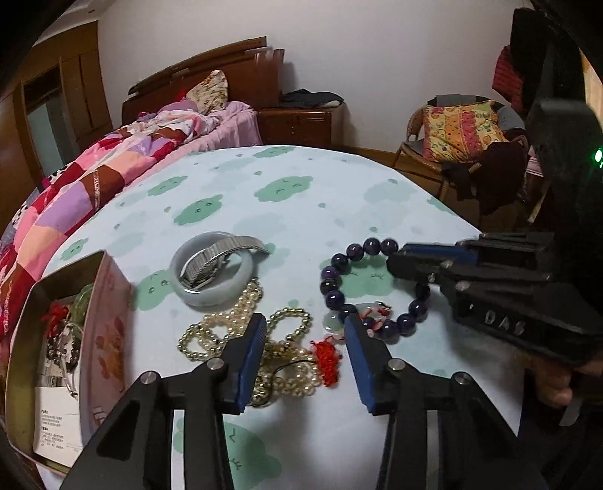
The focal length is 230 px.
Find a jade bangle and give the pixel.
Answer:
(215, 286)

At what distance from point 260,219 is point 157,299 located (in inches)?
5.09

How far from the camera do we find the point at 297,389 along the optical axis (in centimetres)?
12.1

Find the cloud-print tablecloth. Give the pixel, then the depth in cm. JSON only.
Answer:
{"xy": [286, 196], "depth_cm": 25.8}

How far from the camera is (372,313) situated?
5.93 inches

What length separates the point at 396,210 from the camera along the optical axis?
0.736ft

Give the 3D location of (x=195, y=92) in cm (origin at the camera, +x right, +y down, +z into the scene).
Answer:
(-82.7, -127.5, 128.5)

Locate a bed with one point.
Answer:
(113, 162)

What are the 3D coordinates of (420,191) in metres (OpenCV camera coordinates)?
(0.139, -0.081, 0.243)

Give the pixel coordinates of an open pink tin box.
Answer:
(64, 362)

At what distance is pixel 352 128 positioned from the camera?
1602mm

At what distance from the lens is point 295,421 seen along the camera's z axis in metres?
0.108

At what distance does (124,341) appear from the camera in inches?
5.56

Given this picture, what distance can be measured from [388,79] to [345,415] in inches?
74.18

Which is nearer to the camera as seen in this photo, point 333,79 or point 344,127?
point 333,79

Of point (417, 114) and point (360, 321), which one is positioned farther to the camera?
point (417, 114)

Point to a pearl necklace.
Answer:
(241, 332)

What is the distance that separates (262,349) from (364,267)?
10.9cm

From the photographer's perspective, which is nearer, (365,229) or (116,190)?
(365,229)

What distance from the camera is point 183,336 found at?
0.147 metres

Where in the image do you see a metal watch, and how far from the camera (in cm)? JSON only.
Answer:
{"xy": [219, 256], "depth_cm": 17.8}

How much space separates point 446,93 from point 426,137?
863mm

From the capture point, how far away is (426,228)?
201 mm
